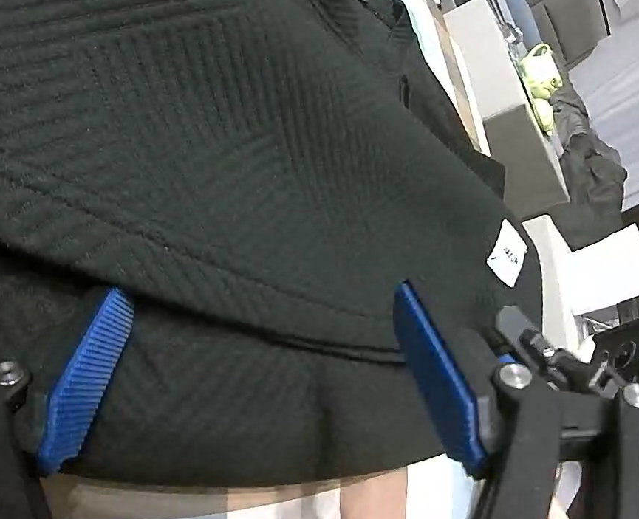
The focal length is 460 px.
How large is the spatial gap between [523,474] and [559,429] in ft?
0.046

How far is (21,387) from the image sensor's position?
6.8 cm

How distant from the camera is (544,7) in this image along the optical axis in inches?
134.55

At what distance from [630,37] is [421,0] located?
4.874 metres

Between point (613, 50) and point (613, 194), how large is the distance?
9.670ft

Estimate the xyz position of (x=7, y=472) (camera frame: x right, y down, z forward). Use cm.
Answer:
(-4.5, 3.6, 5.3)

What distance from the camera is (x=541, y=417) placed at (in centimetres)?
7.4

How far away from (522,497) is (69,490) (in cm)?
12.1

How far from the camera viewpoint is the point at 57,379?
7.3 cm

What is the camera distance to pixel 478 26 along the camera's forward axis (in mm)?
1166

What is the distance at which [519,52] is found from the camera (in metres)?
1.283

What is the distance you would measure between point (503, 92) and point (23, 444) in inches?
47.05

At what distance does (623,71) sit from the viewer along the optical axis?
3.817 m

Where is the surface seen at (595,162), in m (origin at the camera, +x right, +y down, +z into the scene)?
(1.672, -0.481, 2.330)

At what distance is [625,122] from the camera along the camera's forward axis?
388.9 centimetres

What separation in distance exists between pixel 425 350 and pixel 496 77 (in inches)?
46.17

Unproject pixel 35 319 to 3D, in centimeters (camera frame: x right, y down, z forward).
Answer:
(-6.4, 1.7, 9.0)

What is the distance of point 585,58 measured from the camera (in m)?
4.094
